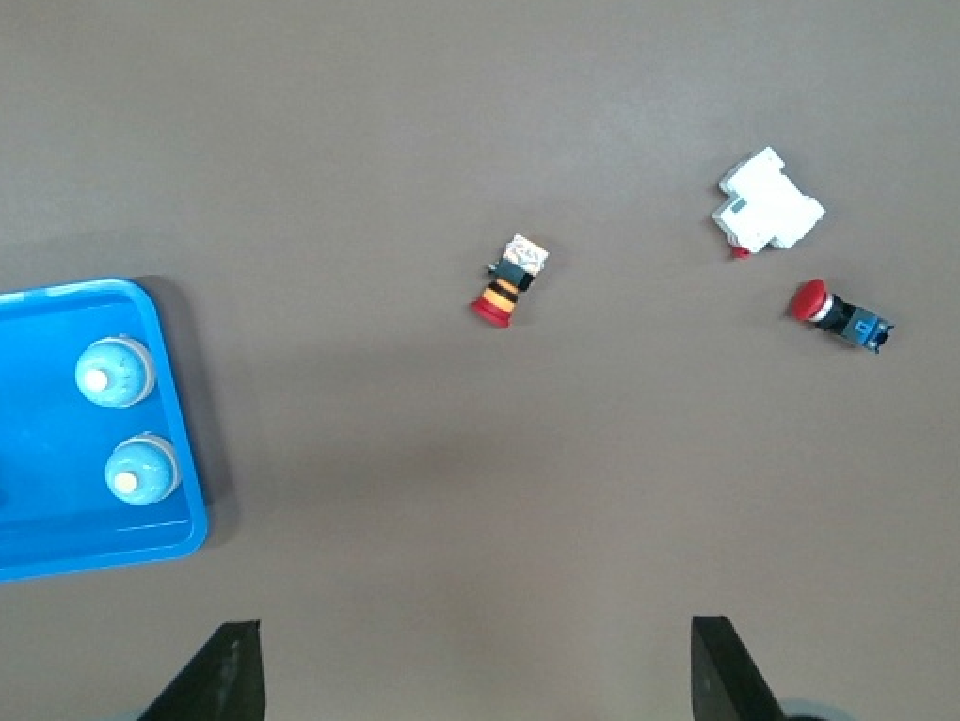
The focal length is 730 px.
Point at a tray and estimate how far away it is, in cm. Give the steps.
Pixel: (17, 428)
Edges: (27, 291), (65, 571)
Apparent size = √((65 − 27)² + (571 − 291)²) = 283 px
Real size ≈ 26.2 cm
Depth = focal length × real size / apparent size = 730 × 26.2 / 283 = 67.6 cm
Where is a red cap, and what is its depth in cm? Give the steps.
Pixel: (812, 296)
Edges: (797, 319), (822, 281)
Apparent size = √((822 − 797)² + (319 − 281)²) = 45 px
Real size ≈ 3.7 cm
Depth = focal length × real size / apparent size = 730 × 3.7 / 45 = 60.0 cm
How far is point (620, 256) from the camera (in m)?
0.641
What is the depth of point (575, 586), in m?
0.703
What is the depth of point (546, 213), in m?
0.636
